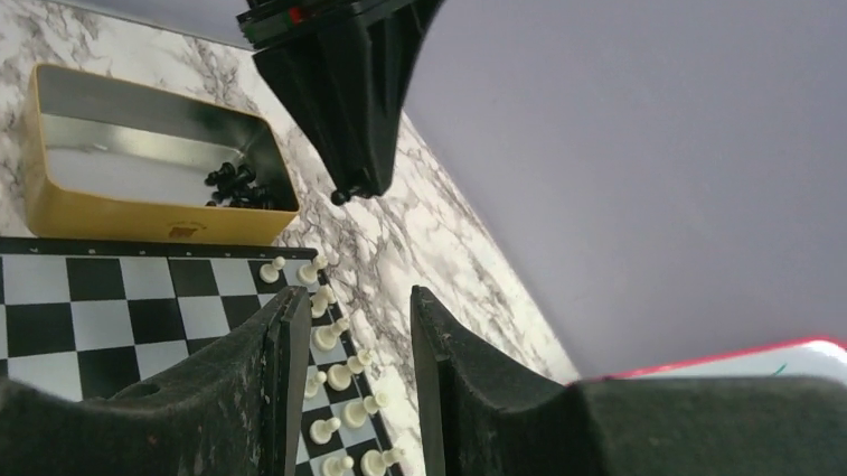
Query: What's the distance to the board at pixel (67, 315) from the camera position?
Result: 27.9 centimetres
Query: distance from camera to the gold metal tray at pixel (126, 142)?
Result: 39.7 centimetres
